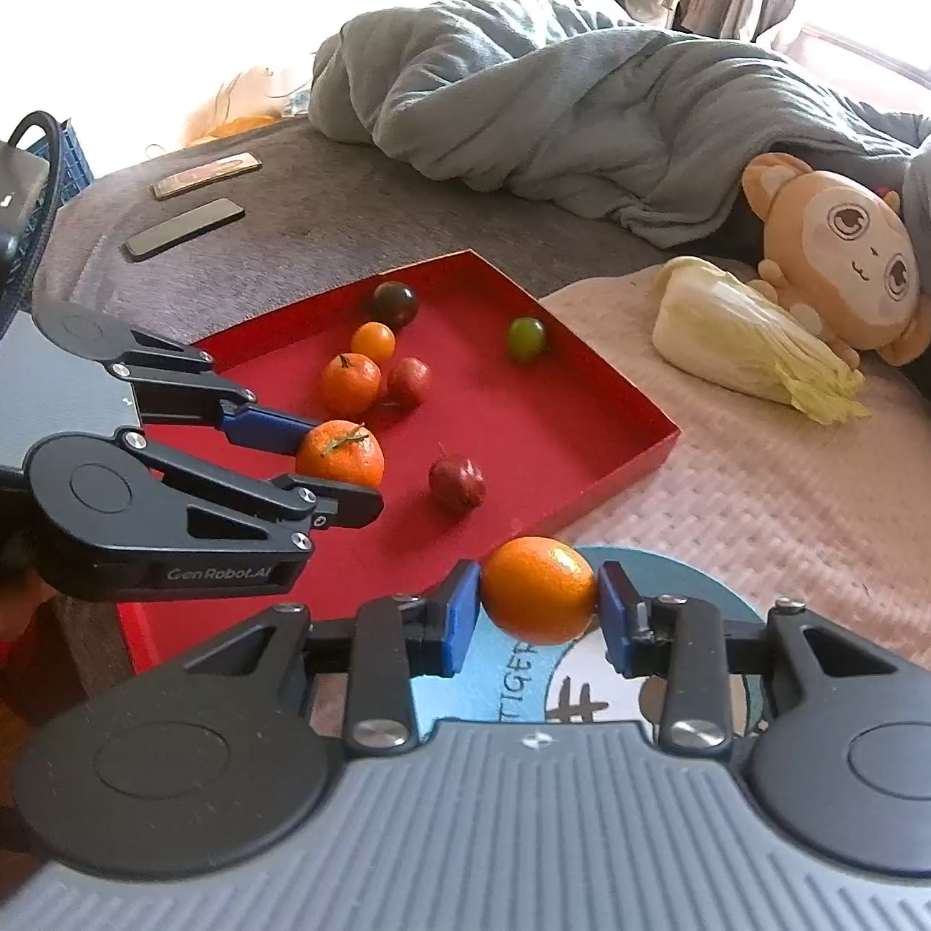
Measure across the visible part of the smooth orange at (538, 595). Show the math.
Actual span ≈ 3.0 cm
Edge pixels: (538, 536), (538, 644)
Span in the image = 644 - 536 = 108 px
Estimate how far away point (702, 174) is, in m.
0.488
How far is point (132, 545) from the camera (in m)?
0.095
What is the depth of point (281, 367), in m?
0.353
